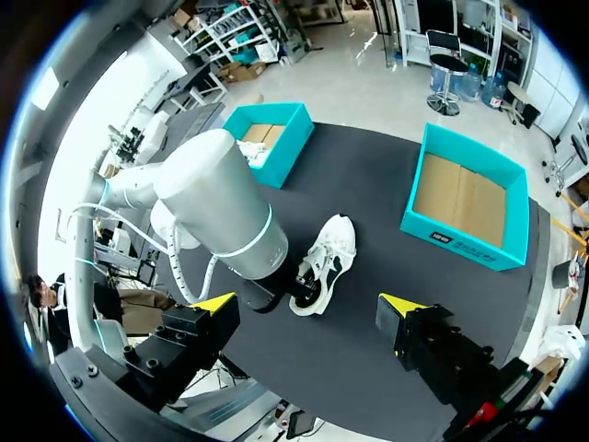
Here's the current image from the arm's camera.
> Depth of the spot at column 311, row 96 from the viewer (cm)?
193.6
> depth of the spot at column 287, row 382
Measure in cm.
46.9
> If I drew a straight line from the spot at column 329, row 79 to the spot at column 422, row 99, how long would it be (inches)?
47.3
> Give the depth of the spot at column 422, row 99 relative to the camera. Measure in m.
1.466
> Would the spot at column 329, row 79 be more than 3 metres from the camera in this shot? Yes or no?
No
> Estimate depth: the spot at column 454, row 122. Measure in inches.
50.9
